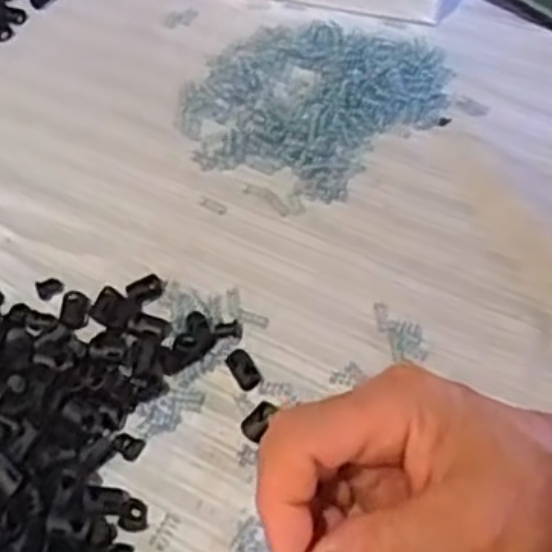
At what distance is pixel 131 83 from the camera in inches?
22.12

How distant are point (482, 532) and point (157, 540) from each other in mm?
181

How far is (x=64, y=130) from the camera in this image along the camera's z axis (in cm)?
54.3

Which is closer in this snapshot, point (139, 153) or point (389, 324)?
point (389, 324)

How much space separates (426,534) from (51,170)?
338mm

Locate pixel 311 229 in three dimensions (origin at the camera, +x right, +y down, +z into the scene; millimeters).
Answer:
(21, -29, 510)

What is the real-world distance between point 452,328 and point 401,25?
9.57 inches

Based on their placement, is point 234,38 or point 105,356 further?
point 234,38

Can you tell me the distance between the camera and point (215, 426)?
44.5 cm

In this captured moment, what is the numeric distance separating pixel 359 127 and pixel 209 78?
0.359 ft

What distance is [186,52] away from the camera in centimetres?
57.8

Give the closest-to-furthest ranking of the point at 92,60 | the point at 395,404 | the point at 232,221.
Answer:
the point at 395,404 → the point at 232,221 → the point at 92,60

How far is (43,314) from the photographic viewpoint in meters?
0.471

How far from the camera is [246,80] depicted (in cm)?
56.4

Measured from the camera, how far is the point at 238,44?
58.5 cm

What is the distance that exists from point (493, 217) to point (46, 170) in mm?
275

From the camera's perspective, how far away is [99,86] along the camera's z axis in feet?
1.840

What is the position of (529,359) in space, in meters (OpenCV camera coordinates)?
(0.132, 0.041, 0.469)

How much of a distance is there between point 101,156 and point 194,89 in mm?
81

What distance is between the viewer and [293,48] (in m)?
0.574

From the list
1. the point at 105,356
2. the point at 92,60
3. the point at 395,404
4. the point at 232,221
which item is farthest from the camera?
the point at 92,60

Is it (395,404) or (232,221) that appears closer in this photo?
(395,404)

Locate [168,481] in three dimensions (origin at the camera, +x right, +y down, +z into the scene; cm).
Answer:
(-5.3, 9.8, 42.9)
